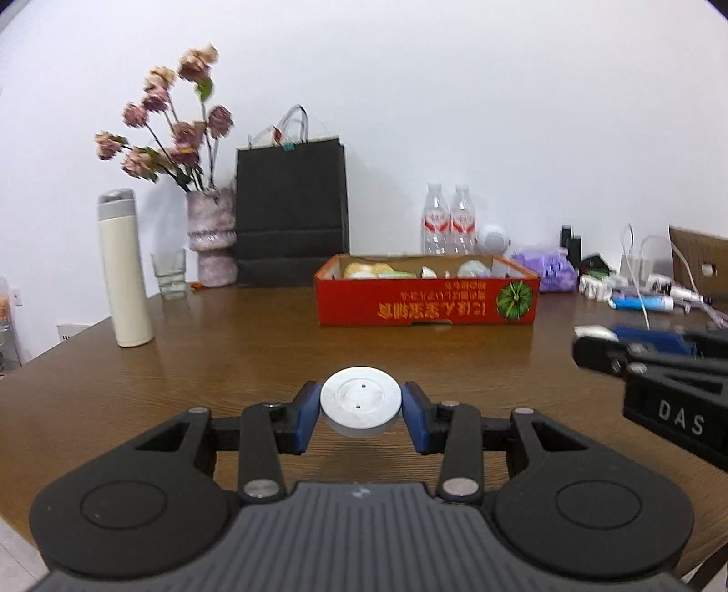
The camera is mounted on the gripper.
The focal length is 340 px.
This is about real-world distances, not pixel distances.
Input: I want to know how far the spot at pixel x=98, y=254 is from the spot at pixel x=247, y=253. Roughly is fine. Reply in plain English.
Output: Best guess: 66 centimeters.
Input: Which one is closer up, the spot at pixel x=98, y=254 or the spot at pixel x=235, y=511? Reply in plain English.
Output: Looks like the spot at pixel x=235, y=511.
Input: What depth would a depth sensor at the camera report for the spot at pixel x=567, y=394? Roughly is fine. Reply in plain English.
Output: It's 28 centimeters away.
